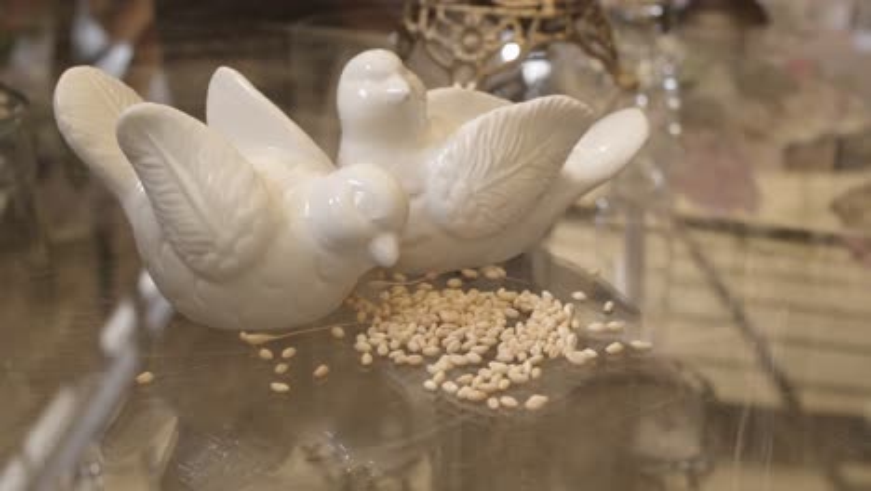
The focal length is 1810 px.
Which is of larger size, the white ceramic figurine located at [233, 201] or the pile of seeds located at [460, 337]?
pile of seeds
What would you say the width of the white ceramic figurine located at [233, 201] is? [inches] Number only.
1.6
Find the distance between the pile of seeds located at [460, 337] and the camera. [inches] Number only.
14.4
